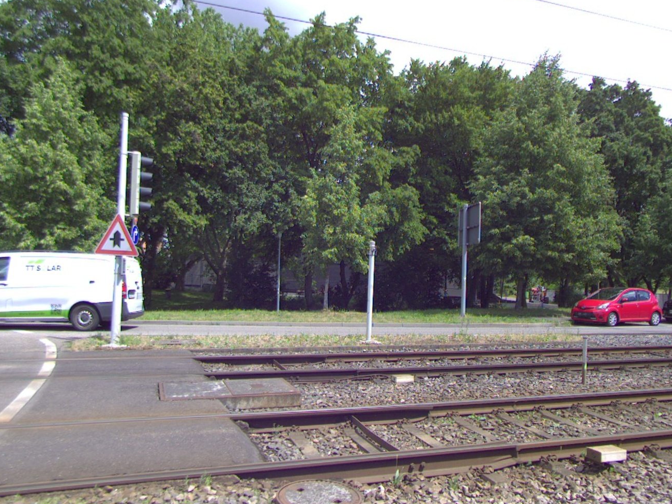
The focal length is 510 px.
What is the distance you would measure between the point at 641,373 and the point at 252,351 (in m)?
6.71

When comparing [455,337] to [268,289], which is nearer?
[455,337]

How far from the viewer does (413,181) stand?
29.8m

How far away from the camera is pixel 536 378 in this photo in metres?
7.89

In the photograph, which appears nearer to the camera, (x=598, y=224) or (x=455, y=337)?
(x=455, y=337)

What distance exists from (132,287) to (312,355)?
220 inches

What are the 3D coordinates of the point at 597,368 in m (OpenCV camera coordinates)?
(4.59, 1.97, 8.97)

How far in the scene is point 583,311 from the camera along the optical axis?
19.9 m

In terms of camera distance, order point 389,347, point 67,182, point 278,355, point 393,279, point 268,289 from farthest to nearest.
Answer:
1. point 393,279
2. point 268,289
3. point 67,182
4. point 389,347
5. point 278,355

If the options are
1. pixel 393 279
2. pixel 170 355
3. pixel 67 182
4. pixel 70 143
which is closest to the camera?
pixel 170 355

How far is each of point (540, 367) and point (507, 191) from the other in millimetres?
14161

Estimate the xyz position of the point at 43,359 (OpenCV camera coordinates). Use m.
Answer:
(-4.19, 1.48, 7.13)

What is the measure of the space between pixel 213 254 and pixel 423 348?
3699cm

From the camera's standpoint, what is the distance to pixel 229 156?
23.9m

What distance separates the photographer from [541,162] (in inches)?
862

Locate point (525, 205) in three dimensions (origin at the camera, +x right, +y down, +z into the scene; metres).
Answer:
(7.86, -1.82, 21.45)

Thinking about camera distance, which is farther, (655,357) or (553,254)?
(553,254)

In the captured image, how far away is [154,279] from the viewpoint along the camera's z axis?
13380mm

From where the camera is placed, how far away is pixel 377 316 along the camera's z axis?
16.4m

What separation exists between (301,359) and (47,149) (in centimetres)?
1262

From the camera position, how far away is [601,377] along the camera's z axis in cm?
822

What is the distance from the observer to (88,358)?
7332 millimetres

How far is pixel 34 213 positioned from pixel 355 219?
36.9 ft
